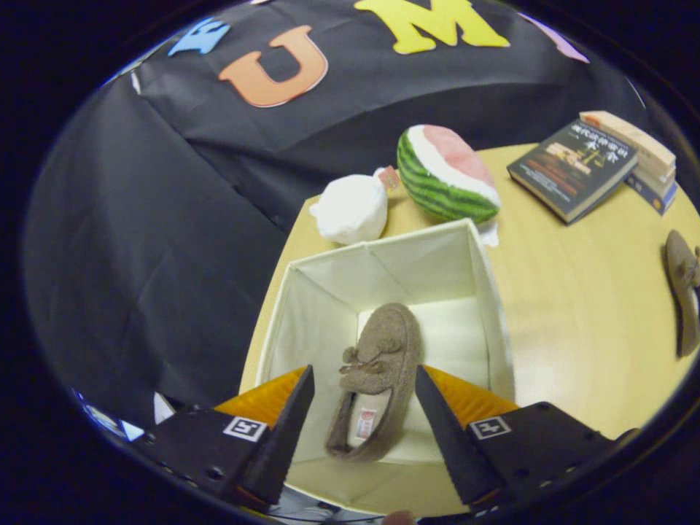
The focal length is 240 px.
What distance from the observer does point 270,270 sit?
89.5cm

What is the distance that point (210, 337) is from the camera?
2.244 feet

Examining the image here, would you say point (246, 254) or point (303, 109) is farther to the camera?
point (246, 254)

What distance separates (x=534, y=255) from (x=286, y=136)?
71.8cm

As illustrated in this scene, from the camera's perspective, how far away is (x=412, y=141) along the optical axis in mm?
344

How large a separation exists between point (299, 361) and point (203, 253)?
677 millimetres

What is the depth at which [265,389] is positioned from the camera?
0.107m

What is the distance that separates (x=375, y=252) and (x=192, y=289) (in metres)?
0.725

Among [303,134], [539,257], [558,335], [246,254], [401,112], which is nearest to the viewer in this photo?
[558,335]

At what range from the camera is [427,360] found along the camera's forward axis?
243mm

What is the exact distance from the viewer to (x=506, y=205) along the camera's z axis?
0.340 metres

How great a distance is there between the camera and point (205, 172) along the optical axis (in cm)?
67.3

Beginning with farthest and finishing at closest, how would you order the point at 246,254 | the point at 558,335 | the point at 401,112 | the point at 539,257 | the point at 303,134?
the point at 246,254 → the point at 303,134 → the point at 401,112 → the point at 539,257 → the point at 558,335

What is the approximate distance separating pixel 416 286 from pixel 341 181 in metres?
0.269

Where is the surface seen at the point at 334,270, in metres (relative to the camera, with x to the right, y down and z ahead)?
(-0.016, 0.010, 0.245)

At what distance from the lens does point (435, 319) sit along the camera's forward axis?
0.875 feet

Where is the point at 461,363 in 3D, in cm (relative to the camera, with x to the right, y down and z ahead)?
(12.1, 12.9, 21.7)

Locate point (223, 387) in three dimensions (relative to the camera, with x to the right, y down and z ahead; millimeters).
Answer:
(-501, 537, 674)

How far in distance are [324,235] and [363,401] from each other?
0.309 meters

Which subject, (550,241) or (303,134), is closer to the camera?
(550,241)

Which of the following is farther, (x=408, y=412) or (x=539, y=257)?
(x=539, y=257)

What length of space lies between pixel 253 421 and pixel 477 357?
0.232 m

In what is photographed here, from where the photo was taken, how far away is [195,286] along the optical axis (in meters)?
0.668
